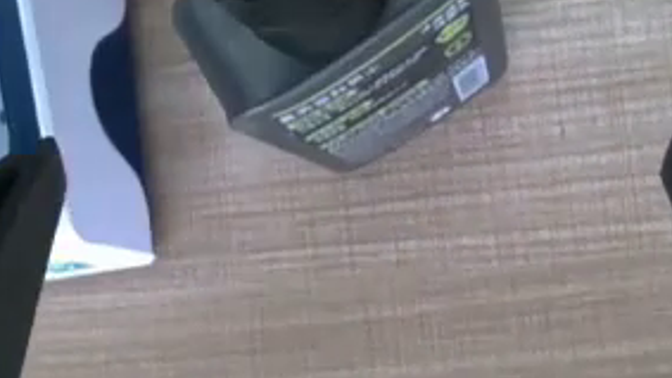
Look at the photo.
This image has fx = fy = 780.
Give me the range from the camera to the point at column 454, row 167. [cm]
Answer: 25.4 cm
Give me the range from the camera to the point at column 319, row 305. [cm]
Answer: 26.2 cm
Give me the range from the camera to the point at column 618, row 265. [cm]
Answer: 24.0 cm
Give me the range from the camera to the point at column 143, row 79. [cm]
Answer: 28.6 cm
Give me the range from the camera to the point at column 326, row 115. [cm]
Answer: 18.6 cm
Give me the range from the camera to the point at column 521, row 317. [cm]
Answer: 24.6 cm
